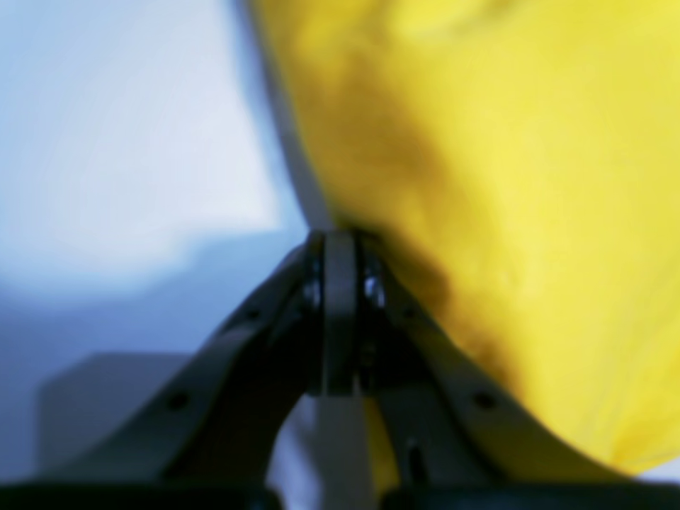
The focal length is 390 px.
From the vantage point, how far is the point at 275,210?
12.3 cm

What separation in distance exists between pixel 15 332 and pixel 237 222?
72mm

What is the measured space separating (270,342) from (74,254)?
2.87 inches

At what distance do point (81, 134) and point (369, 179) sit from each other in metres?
0.085

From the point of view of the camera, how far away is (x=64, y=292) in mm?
111

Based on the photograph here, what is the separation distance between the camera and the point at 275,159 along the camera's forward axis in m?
0.122

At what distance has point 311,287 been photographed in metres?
0.093

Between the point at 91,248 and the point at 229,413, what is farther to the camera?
the point at 91,248

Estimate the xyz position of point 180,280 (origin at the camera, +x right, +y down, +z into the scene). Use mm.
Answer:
(-49, 8, 118)

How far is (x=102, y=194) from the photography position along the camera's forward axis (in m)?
0.112

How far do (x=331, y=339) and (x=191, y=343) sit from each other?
4.9 cm

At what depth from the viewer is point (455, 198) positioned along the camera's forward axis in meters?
0.111

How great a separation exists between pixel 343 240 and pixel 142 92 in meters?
0.076

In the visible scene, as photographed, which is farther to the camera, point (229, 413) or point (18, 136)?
point (18, 136)

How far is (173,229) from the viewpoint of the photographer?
11.7cm

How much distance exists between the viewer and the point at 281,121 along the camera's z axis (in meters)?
0.122

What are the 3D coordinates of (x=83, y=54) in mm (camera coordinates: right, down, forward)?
(-75, -58, 110)

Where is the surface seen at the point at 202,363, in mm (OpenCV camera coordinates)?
(-25, 20, 69)

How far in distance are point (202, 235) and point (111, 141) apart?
38 mm

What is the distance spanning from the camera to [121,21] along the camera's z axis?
0.113 m

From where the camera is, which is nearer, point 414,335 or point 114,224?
point 414,335
